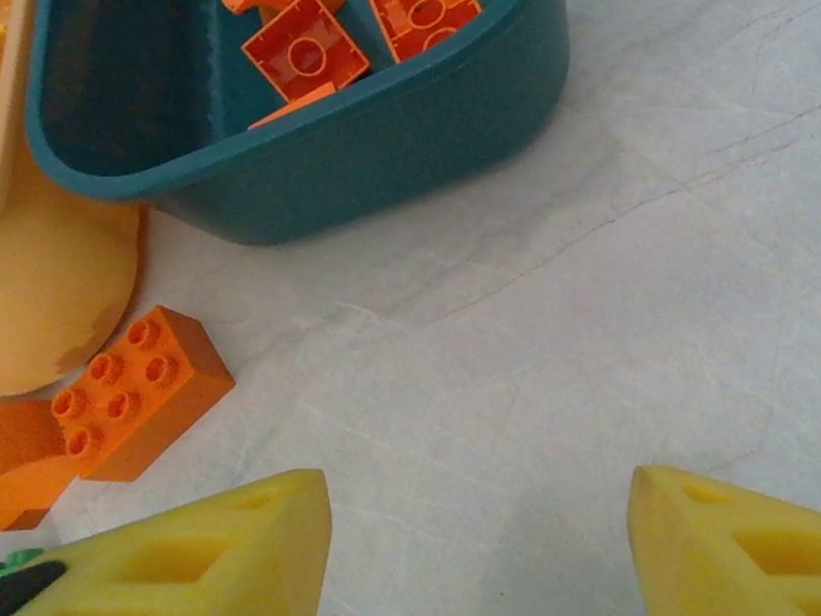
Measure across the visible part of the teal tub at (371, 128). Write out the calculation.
Actual size: about 15.6 cm
Edges: (30, 82), (563, 82)
Size in pixels = 563 - 30 = 533 px
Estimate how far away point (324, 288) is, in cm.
19.4
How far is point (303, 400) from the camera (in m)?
0.18
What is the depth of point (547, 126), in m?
0.19
